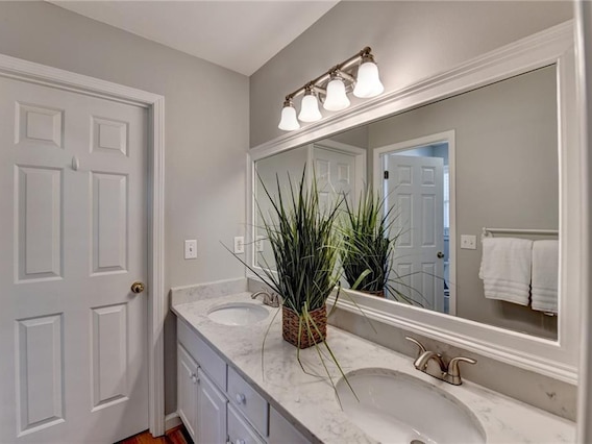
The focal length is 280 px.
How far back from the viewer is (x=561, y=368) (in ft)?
2.25

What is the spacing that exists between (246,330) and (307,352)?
35 centimetres

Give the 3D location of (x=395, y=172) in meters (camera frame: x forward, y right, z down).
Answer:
(1.14, 0.42, -0.21)

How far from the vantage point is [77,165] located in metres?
1.47

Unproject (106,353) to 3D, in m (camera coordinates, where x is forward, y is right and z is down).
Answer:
(1.57, -1.02, 0.72)

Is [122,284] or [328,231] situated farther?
[122,284]

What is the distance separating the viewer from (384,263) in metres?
1.17

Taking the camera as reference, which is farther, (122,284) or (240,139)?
(240,139)

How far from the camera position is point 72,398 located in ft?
4.86

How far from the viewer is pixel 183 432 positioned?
1672mm

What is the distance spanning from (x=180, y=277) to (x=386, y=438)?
1.36m

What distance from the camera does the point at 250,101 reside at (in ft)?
6.48

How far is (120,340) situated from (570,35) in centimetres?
223

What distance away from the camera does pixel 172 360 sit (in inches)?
66.8

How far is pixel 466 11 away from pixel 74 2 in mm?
1718

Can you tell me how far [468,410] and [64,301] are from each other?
5.89 feet

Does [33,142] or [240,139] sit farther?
[240,139]

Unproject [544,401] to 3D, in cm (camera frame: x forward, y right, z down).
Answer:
(71, 67, 49)

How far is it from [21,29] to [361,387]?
2071mm

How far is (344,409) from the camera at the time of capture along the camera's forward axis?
85 centimetres

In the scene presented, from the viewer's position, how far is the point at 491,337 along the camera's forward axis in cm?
81

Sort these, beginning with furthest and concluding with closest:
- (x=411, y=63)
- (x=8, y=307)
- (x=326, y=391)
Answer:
(x=8, y=307) > (x=411, y=63) > (x=326, y=391)

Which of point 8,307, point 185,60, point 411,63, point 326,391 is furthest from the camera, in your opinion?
point 185,60
